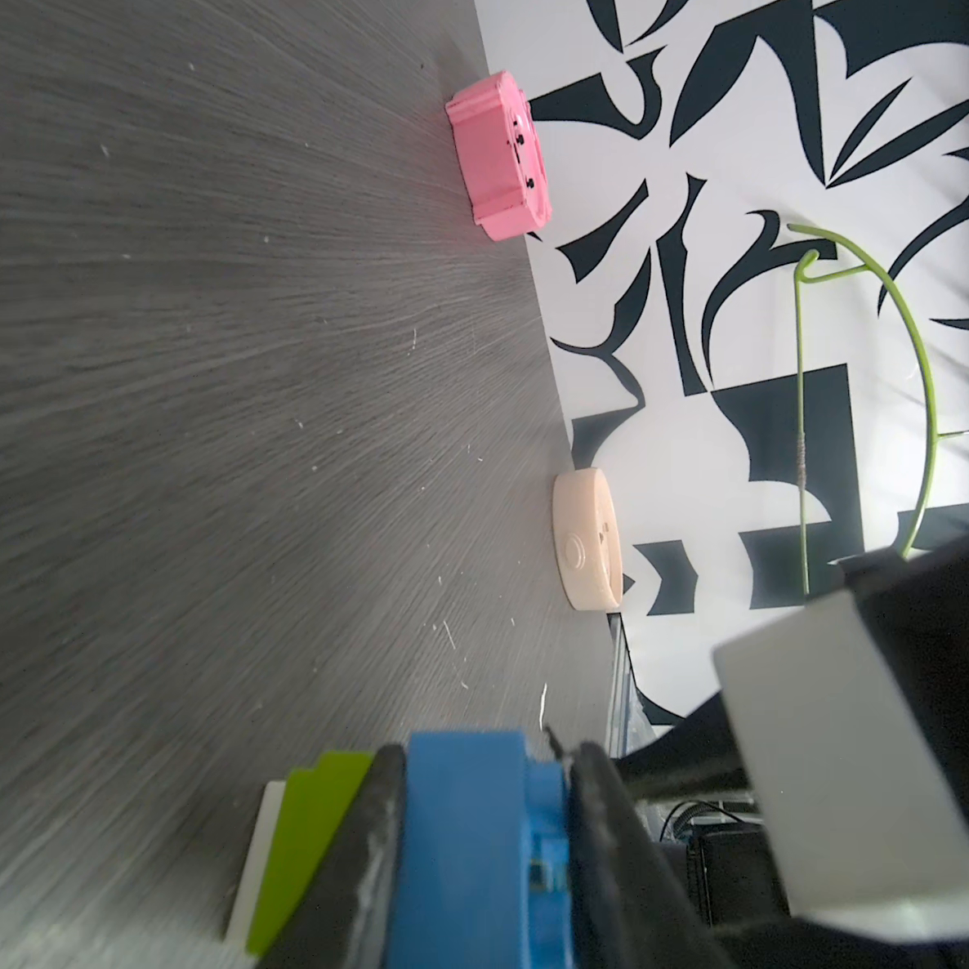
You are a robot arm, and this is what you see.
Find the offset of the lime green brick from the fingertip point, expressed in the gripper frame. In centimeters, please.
left 3.6, down 3.1 and forward 0.9

